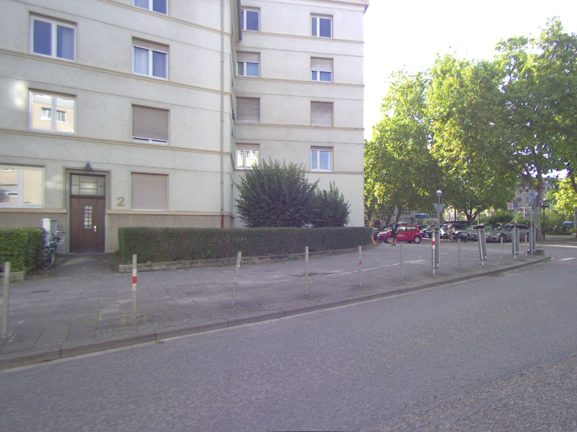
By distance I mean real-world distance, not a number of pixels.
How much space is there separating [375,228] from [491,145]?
12.1 m

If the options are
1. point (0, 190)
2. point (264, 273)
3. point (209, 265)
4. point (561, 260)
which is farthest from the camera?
point (0, 190)

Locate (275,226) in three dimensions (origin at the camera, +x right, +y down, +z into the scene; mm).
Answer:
(-440, 367, 12923)

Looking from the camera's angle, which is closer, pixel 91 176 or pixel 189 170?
pixel 91 176

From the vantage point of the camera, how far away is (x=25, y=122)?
1501cm

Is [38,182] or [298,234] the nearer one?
[298,234]

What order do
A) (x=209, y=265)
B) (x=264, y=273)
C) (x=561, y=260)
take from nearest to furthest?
(x=264, y=273) → (x=209, y=265) → (x=561, y=260)

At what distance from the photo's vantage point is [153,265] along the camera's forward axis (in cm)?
1026

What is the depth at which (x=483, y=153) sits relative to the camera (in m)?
26.1

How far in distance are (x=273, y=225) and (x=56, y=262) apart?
22.8 ft

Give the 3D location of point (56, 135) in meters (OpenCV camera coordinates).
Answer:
(-9.55, -3.19, 15.37)

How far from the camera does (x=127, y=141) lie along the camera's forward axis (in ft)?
54.3

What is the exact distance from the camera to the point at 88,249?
16110 mm

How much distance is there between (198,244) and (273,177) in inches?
195

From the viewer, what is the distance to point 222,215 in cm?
1848

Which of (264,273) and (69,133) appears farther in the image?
(69,133)

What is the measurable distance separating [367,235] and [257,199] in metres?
7.60

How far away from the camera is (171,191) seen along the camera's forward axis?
685 inches

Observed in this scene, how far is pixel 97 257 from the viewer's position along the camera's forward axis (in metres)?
12.9

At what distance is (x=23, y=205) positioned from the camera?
14.8 m

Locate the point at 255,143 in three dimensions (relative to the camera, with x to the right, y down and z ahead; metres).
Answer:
(-2.17, -4.71, 24.33)

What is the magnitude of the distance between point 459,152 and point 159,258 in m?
24.6

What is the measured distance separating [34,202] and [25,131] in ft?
8.91
